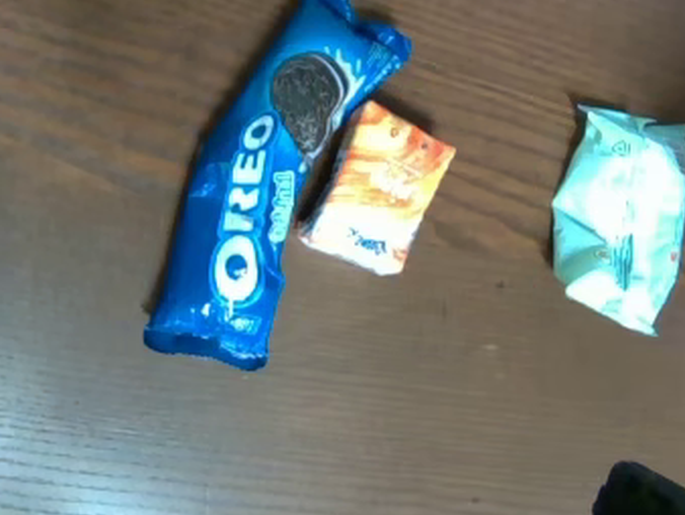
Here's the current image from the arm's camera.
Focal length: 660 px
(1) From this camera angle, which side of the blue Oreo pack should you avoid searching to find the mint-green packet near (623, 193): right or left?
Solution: left
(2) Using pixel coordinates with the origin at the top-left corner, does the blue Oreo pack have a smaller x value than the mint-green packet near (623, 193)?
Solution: yes
